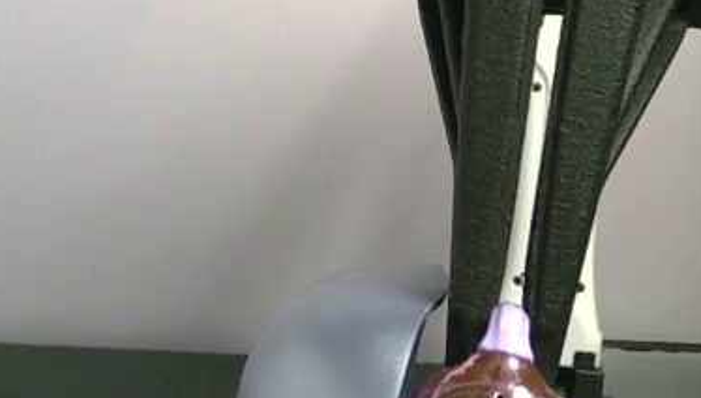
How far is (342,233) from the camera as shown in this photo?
79.9cm

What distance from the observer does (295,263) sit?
81.3 cm

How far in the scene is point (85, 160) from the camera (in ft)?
2.654

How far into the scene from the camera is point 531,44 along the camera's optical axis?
87mm

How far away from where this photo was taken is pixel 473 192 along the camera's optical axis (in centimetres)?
9.0

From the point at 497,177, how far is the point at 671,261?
29.73 inches

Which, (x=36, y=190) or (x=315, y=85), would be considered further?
(x=36, y=190)

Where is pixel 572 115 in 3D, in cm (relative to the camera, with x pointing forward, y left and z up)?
(8.8, -2.5, 0.9)

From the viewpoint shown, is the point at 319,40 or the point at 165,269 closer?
the point at 319,40

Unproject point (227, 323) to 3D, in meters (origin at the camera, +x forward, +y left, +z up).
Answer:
(0.838, 0.114, -0.119)

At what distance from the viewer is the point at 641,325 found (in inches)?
31.52

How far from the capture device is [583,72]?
0.087 m

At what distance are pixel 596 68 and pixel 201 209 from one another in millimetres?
740

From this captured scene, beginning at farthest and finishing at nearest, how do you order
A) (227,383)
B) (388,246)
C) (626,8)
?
(388,246) → (227,383) → (626,8)

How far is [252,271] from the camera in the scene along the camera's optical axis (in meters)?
0.819

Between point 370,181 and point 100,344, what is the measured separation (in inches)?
12.26

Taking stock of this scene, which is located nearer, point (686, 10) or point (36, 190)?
point (686, 10)

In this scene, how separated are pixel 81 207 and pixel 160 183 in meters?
0.079

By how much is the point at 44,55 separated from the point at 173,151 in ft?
0.467

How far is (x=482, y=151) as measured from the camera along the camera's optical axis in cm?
8.9

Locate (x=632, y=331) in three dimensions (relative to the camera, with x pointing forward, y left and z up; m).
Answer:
(0.804, -0.284, -0.134)

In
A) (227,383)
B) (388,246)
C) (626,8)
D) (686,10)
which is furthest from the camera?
(388,246)

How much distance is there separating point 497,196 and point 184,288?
0.767 metres
